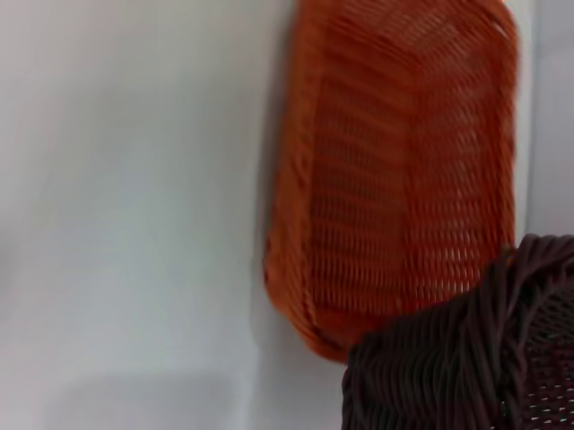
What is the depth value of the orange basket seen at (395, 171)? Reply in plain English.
The orange basket seen at (395, 171) is at a depth of 47.0 centimetres.
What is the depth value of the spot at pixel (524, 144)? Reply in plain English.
The spot at pixel (524, 144) is at a depth of 63.7 centimetres.
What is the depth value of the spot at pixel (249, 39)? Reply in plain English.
The spot at pixel (249, 39) is at a depth of 39.3 centimetres.
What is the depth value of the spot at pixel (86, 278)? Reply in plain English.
The spot at pixel (86, 278) is at a depth of 31.6 centimetres.
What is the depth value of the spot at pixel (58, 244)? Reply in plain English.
The spot at pixel (58, 244) is at a depth of 31.0 centimetres.
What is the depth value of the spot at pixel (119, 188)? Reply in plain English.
The spot at pixel (119, 188) is at a depth of 33.2 centimetres.
